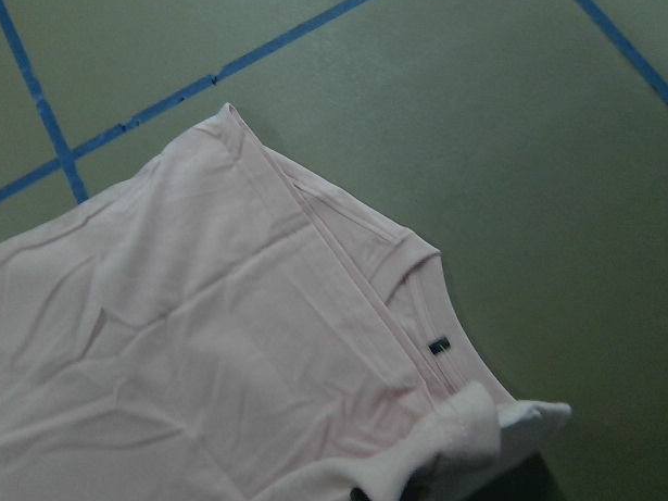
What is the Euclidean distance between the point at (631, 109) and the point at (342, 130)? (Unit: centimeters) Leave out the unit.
19.9
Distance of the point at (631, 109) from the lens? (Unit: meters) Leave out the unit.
0.340
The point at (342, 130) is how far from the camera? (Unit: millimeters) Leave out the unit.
360
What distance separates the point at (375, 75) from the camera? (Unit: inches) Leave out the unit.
14.5
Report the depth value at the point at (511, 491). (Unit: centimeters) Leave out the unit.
28.6
